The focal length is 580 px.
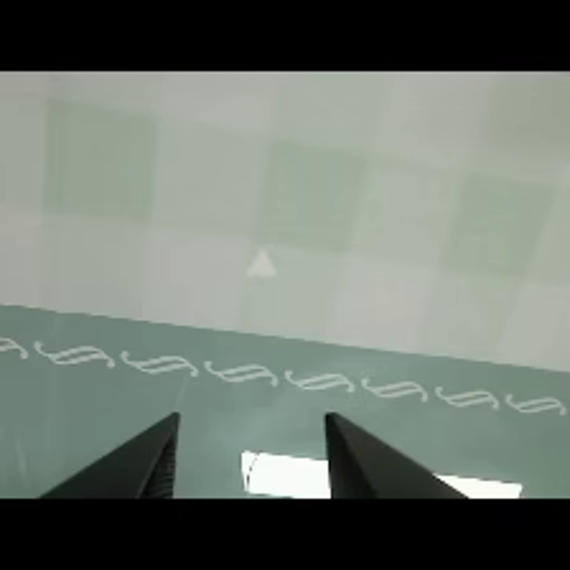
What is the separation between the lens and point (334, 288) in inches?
10.15

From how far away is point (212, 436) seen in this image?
0.276 m

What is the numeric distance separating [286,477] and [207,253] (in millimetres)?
120

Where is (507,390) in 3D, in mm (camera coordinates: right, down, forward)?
(126, 36, 282)

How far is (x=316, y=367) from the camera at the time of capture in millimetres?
269

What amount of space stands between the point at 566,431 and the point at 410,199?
14.7 centimetres

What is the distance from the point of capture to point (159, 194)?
9.25 inches

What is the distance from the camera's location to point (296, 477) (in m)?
0.290

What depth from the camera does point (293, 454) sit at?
0.933 ft

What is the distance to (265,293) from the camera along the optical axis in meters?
0.255

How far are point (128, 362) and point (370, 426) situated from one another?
0.119 metres

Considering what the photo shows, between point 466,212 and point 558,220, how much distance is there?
0.043 metres

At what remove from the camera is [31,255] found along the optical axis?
0.240 metres

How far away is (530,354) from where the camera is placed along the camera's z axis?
27.9cm

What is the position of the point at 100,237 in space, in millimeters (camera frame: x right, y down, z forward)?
(-60, -32, 240)

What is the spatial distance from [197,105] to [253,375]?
0.118 m

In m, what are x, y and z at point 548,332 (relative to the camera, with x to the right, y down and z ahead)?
(0.142, 0.007, 0.277)

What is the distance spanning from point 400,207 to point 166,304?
4.26 inches
